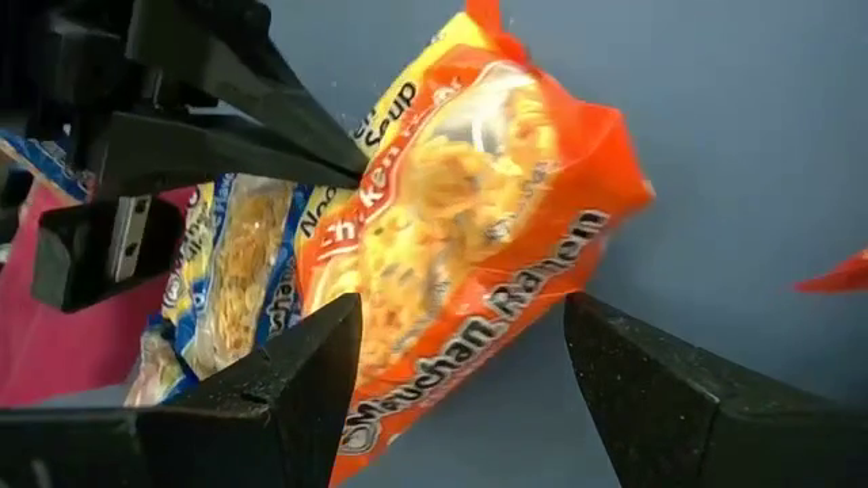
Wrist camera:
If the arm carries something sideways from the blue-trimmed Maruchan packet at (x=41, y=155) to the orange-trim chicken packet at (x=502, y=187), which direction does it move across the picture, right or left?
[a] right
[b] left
a

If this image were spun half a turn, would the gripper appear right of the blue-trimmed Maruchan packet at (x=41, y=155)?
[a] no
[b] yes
a

